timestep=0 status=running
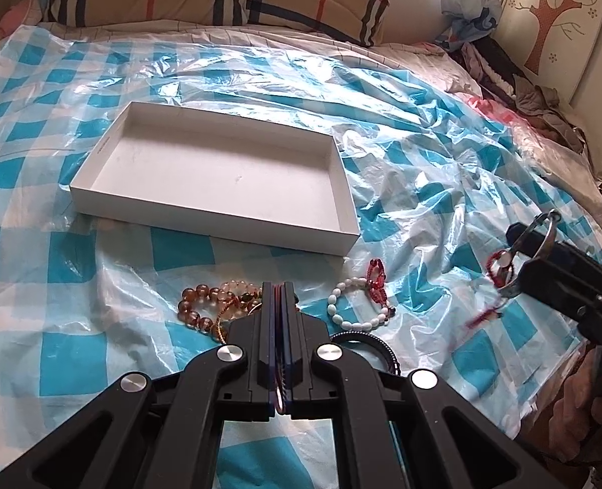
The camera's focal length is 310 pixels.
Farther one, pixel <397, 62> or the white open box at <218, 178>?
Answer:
pixel <397, 62>
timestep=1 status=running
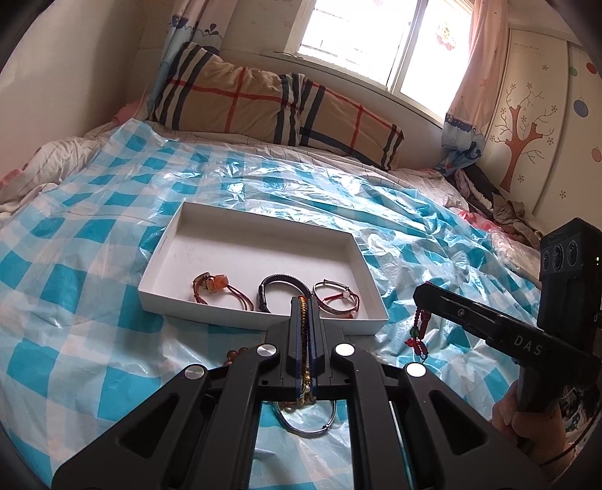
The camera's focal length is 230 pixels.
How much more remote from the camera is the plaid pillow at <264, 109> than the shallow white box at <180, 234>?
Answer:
0.489 m
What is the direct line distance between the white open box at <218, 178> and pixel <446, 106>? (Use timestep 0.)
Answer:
0.663 m
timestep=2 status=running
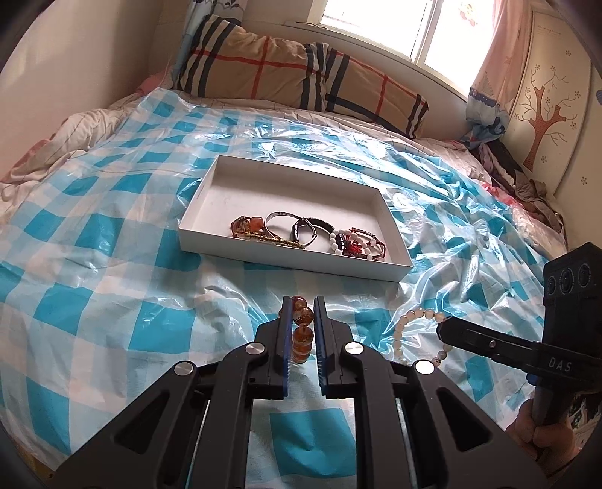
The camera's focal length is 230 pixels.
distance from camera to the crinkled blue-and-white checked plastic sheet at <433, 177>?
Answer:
0.632 m
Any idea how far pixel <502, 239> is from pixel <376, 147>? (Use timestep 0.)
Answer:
0.250 m
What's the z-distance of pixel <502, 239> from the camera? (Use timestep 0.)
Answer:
0.411 m
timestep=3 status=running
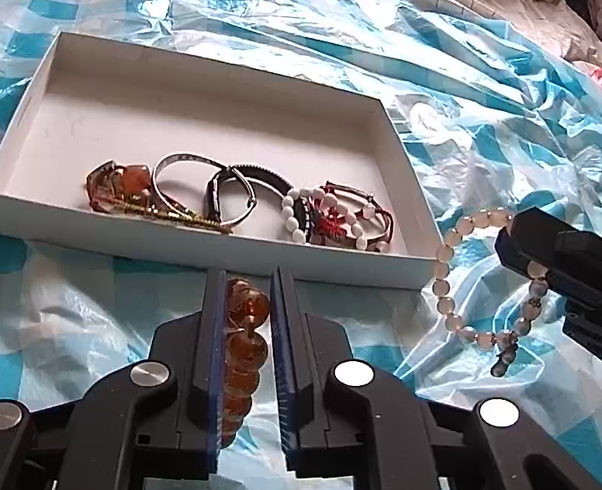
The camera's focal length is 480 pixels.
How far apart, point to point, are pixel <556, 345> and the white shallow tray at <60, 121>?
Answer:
0.389 m
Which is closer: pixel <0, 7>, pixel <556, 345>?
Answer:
pixel <556, 345>
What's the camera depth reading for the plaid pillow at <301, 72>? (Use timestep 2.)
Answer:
0.749 m
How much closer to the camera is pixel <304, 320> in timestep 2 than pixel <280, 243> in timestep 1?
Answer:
0.248 m
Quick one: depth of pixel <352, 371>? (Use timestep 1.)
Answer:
0.068 m
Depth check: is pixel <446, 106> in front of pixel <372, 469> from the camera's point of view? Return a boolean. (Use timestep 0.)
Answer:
false
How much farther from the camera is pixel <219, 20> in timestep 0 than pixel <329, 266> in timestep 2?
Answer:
0.453 m
